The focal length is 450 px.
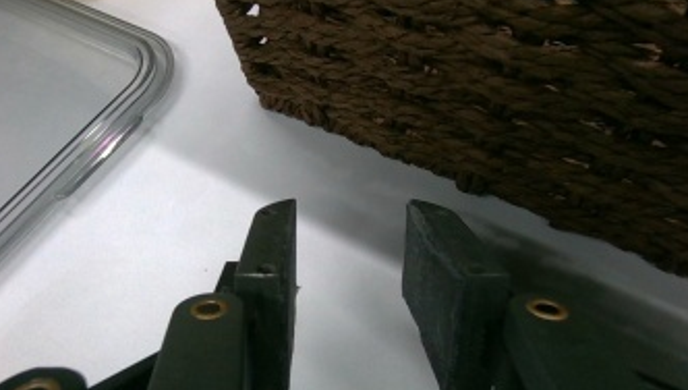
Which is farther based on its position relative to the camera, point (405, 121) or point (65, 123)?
point (65, 123)

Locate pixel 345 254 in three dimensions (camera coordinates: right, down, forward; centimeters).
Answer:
(0.0, 1.7, 13.3)

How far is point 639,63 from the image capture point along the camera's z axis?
85mm

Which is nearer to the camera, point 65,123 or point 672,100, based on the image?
point 672,100

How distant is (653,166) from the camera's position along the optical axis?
0.10m

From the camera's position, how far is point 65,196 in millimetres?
150

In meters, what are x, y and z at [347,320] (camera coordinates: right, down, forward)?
(0.001, 0.034, 0.122)

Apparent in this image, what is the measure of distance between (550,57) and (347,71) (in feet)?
0.18

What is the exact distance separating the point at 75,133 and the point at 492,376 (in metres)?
0.17

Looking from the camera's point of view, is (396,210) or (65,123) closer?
(396,210)

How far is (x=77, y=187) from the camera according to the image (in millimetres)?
152

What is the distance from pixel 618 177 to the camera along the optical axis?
0.351 feet

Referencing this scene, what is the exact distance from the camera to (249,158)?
0.505 feet

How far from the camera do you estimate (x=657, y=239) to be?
0.373 feet

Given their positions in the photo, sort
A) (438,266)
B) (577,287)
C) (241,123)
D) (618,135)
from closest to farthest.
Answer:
(438,266) → (618,135) → (577,287) → (241,123)

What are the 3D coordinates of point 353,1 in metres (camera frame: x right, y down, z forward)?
(0.002, -0.046, 0.109)

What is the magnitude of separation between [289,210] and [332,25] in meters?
0.05

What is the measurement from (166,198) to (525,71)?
0.11m

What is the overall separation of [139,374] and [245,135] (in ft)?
0.35

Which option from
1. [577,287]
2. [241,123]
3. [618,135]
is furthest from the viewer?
[241,123]

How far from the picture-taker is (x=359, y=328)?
0.12m

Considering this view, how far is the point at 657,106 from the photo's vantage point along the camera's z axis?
0.298ft

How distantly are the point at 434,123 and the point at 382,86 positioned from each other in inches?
0.71
